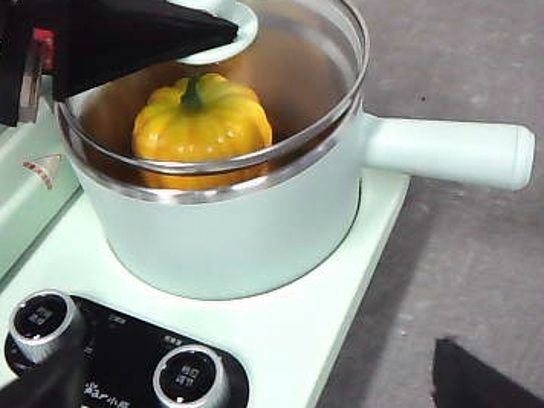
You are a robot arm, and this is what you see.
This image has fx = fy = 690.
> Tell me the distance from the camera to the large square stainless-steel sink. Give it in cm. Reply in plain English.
I'd need a view that shows the large square stainless-steel sink, and this one doesn't.
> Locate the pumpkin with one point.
x=200, y=130
